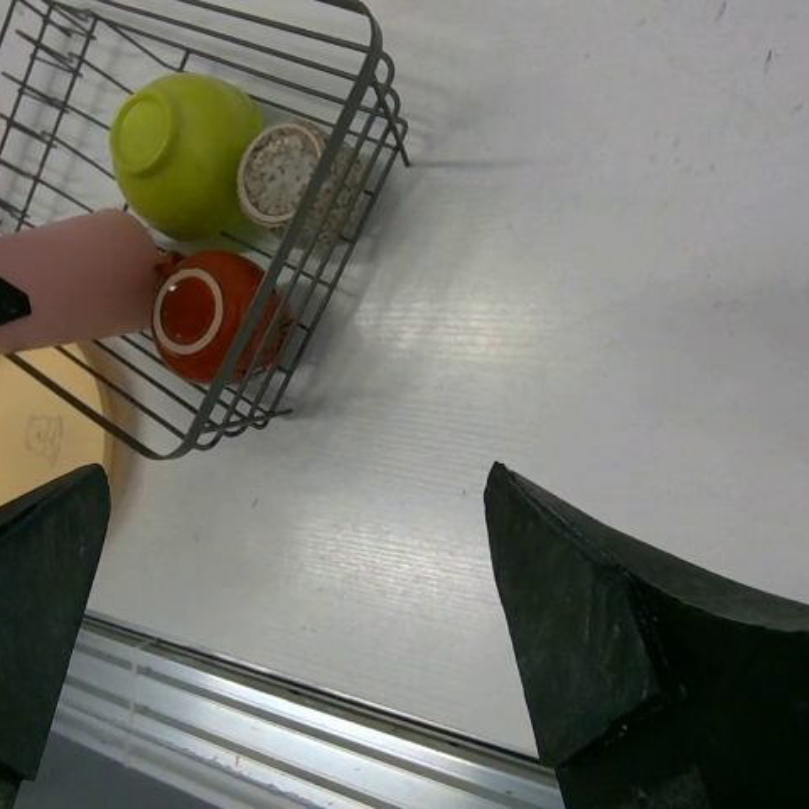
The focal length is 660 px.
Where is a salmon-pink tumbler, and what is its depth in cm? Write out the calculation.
Location: (85, 268)
Edge pixels: (43, 226), (62, 342)
Apparent span = sqrt((62 - 43)^2 + (342 - 226)^2) = 118 px
Real span: about 7.1 cm
Depth = focal length * real span / apparent span = 660 * 7.1 / 118 = 39.7 cm
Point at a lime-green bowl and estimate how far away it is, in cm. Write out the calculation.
Location: (181, 135)
Edge pixels: (165, 233), (197, 76)
Apparent span = sqrt((197 - 165)^2 + (233 - 76)^2) = 160 px
Real span: about 9.9 cm
Depth = focal length * real span / apparent span = 660 * 9.9 / 160 = 40.8 cm
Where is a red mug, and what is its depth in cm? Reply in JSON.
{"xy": [208, 294], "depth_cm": 37.8}
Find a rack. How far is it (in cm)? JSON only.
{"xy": [58, 68], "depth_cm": 57.1}
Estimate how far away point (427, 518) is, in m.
0.397
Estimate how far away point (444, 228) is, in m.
0.400
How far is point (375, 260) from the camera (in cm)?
42.0
